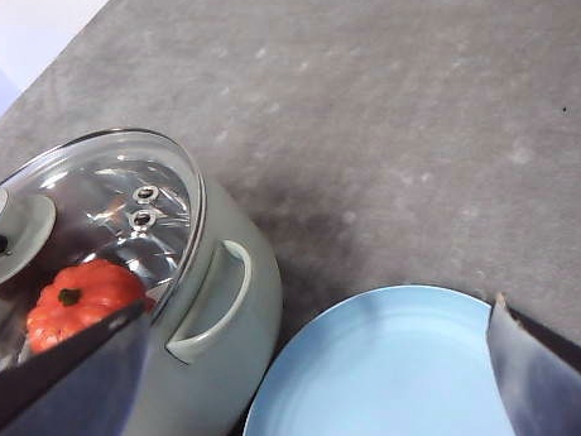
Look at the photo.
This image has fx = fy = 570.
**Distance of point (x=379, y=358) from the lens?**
The distance between the lens and point (x=379, y=358) is 389 millimeters.

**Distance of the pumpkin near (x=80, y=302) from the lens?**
The distance between the lens and the pumpkin near (x=80, y=302) is 396 millimeters.

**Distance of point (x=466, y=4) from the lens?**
The distance between the lens and point (x=466, y=4) is 584 millimeters.

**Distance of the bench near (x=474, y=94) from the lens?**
The distance between the lens and the bench near (x=474, y=94) is 502 millimeters.

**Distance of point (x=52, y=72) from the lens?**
The distance between the lens and point (x=52, y=72) is 921 millimeters.

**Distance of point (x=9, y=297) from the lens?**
The distance between the lens and point (x=9, y=297) is 455 millimeters.

